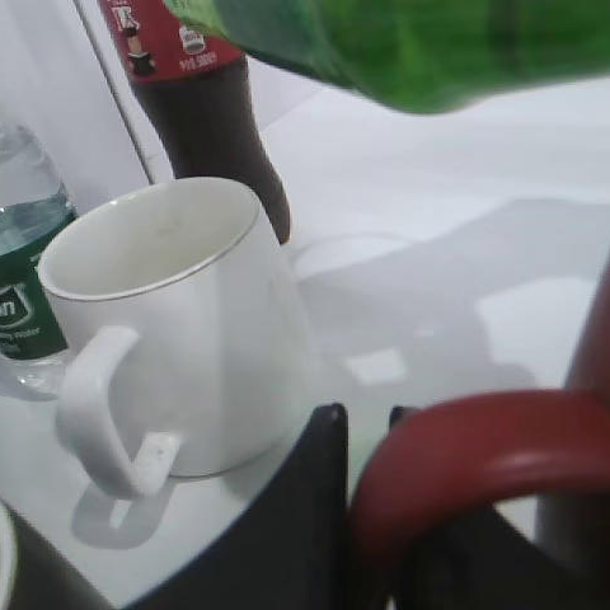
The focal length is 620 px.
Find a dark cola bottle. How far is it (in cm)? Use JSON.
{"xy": [201, 95], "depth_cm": 28.7}
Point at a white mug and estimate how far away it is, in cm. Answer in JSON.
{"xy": [181, 324], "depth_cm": 19.8}
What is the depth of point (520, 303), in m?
0.284
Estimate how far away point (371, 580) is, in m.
0.079
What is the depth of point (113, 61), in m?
0.381
